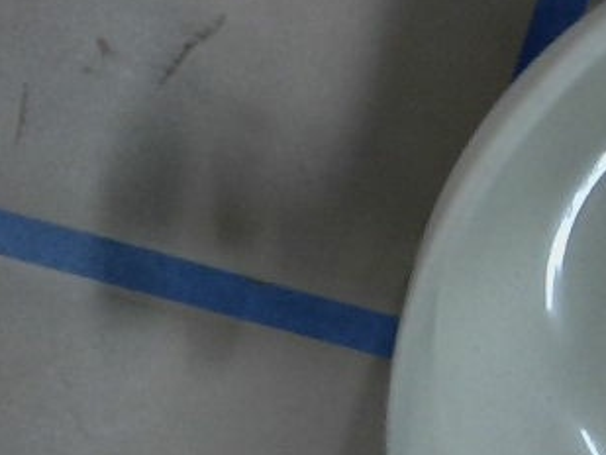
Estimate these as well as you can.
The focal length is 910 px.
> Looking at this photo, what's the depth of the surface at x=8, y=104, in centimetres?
18.6 centimetres.
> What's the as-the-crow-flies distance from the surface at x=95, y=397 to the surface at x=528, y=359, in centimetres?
9.5 centimetres.
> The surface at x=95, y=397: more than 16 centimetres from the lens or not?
Yes.
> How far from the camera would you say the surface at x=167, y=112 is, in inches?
7.3 inches.
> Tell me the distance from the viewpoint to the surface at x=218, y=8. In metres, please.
0.180 metres.
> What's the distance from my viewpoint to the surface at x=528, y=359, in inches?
7.4 inches.
